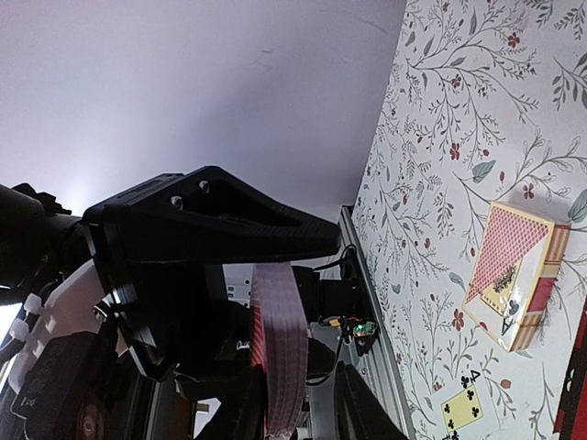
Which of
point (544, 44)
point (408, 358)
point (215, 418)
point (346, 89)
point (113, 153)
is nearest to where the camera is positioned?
point (215, 418)

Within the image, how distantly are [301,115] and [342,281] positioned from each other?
0.306 metres

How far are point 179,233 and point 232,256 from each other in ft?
0.067

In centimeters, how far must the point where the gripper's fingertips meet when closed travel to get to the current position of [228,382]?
5.5

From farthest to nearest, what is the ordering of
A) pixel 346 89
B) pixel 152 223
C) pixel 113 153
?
pixel 113 153, pixel 346 89, pixel 152 223

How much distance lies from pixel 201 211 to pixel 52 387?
0.304 ft

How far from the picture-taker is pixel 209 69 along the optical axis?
0.493 m

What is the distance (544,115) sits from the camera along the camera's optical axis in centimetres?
16.4

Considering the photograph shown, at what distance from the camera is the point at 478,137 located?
0.799ft

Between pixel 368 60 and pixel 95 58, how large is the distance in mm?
503

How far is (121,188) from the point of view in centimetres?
62.4

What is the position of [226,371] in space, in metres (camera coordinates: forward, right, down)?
(0.134, -0.033, 0.073)

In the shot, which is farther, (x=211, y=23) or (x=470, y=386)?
(x=211, y=23)

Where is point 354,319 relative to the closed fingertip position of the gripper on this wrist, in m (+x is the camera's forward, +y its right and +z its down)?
(0.338, 0.084, 0.093)

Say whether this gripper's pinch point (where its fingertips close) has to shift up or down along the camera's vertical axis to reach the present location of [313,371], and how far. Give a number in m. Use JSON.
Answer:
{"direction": "down", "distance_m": 0.018}

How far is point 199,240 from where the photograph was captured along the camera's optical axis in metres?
0.105

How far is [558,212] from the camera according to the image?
0.505 ft

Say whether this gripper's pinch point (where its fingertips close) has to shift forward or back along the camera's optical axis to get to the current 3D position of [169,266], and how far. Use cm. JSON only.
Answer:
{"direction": "forward", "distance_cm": 4.0}

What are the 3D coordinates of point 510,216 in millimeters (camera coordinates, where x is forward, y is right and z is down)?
(180, 147, -1)

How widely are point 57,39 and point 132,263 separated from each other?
611mm

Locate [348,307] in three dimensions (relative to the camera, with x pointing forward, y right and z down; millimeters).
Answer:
(483, 84, 143)

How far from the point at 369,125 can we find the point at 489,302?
0.452m

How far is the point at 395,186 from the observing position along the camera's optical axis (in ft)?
1.369

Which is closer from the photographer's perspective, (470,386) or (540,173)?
(540,173)

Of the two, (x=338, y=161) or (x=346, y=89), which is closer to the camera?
(x=346, y=89)

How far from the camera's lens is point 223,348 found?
15.0cm

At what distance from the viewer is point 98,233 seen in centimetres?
10.9
